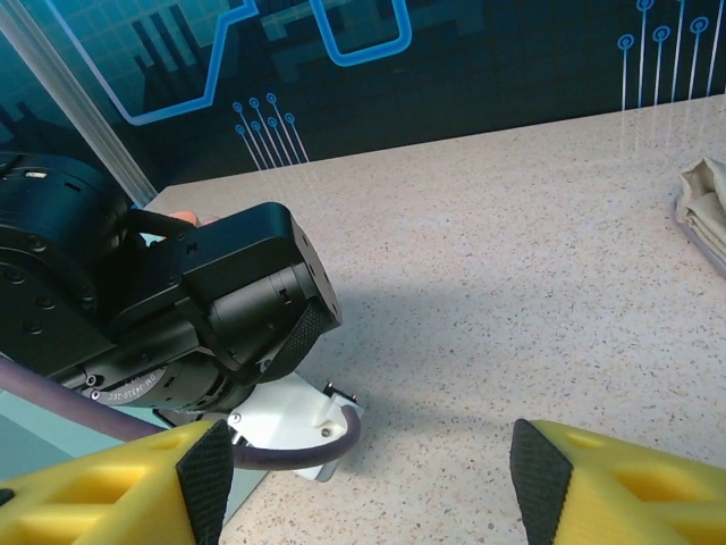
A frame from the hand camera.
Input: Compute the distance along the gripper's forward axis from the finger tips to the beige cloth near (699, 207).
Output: 0.287 m or so.
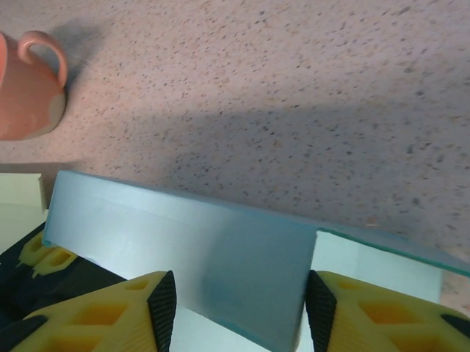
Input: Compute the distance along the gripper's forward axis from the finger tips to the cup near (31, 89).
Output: 0.242 m or so.
